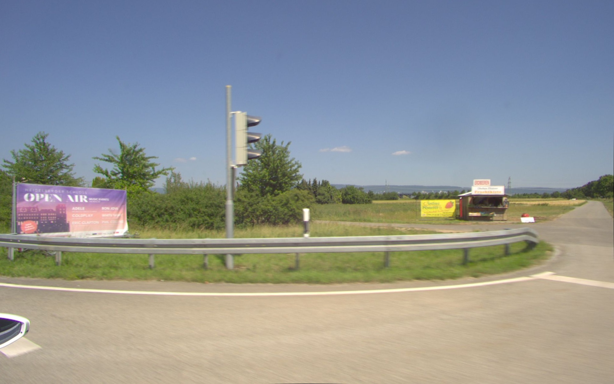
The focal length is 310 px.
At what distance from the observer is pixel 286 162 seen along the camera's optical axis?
21.2 meters

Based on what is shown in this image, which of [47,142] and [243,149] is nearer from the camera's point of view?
[243,149]

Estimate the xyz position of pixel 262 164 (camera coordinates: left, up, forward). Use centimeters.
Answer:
(297, 213, 2084)

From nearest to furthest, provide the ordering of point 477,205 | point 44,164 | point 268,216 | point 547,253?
1. point 547,253
2. point 268,216
3. point 44,164
4. point 477,205

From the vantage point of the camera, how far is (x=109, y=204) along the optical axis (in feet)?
38.8

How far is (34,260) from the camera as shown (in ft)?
26.0

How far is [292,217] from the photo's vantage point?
20.2 meters

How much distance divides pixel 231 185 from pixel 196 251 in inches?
61.7

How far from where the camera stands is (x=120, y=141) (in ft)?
72.8

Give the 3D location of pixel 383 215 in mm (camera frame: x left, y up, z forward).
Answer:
(-8103, -1756, 33259)

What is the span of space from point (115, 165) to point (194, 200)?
7.35 m

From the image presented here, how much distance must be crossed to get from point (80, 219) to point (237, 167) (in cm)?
775

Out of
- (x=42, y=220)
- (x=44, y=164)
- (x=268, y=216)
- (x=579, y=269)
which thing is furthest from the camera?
(x=44, y=164)

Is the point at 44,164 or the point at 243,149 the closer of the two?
the point at 243,149

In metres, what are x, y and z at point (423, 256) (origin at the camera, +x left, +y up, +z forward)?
(-3.20, -1.57, 8.69)

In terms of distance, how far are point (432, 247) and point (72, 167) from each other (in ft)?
91.5

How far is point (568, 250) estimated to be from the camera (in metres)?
9.56

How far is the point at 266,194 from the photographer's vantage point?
21884 mm

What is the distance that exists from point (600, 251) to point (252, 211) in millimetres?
15891

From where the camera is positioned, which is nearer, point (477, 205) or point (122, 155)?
point (122, 155)

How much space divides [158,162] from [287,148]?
903 cm

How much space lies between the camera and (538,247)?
9.78 metres

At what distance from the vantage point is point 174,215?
1957 cm
